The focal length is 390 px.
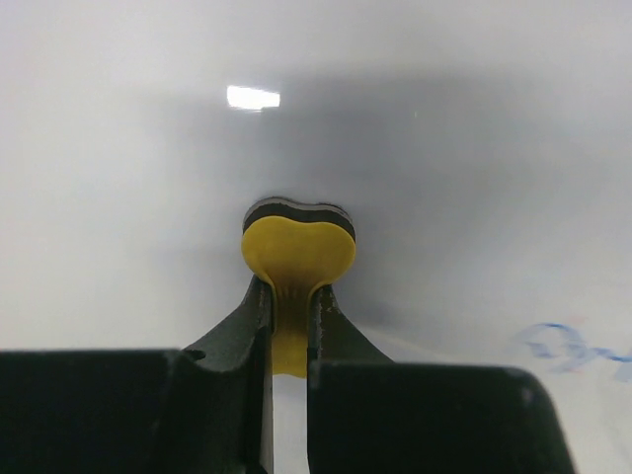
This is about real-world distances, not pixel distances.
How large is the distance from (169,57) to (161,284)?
8.0 cm

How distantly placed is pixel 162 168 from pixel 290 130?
45 millimetres

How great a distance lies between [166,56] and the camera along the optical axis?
0.113 metres

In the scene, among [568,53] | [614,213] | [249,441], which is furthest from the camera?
[614,213]

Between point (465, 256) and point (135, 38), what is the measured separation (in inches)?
5.10

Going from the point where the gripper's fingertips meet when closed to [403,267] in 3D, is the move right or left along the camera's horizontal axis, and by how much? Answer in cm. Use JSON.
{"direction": "right", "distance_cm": 3.9}

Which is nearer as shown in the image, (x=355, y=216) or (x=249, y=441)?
(x=249, y=441)

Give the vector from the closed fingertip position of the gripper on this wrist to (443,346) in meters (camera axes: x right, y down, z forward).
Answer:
(0.059, 0.026, 0.008)

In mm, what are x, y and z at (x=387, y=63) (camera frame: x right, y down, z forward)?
(21, -51, 112)

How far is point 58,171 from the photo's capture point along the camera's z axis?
0.129 m

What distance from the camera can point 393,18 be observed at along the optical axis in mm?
107

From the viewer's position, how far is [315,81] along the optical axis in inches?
4.51

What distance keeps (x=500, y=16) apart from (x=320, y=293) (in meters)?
0.094

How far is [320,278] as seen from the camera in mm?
125

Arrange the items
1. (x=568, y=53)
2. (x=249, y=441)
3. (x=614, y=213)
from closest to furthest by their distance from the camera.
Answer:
1. (x=249, y=441)
2. (x=568, y=53)
3. (x=614, y=213)

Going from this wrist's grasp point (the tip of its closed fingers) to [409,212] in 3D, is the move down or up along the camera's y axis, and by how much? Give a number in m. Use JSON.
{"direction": "up", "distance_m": 0.027}

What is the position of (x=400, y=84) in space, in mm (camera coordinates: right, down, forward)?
(25, -46, 114)

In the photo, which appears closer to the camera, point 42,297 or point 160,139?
point 160,139

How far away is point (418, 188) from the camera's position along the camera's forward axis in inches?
5.11

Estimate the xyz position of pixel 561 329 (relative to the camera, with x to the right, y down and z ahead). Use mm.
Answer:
(95, 35, 148)

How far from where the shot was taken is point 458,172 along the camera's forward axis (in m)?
0.127

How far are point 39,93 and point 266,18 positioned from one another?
74 mm

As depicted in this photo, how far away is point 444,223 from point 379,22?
0.068 metres

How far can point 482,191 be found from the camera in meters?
0.130

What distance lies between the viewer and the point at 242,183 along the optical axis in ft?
0.426

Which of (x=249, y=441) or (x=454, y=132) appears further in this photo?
(x=454, y=132)

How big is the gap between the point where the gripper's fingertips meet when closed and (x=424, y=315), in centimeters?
5.1
